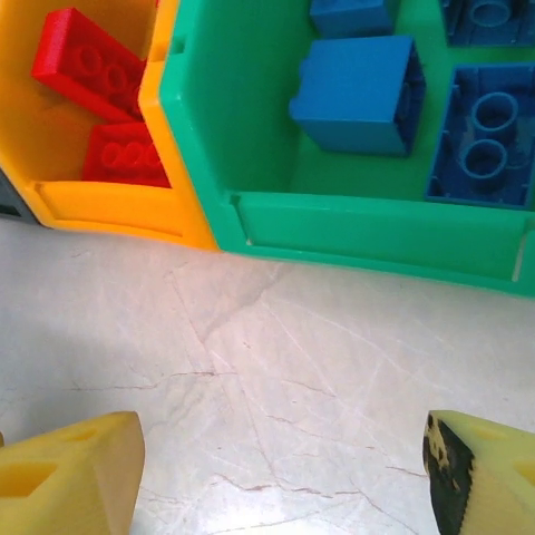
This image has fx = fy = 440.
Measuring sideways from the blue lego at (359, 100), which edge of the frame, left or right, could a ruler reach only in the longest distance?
left
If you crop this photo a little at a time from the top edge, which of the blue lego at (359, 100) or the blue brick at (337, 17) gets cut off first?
the blue brick
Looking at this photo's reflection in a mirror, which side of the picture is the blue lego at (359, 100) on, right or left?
left
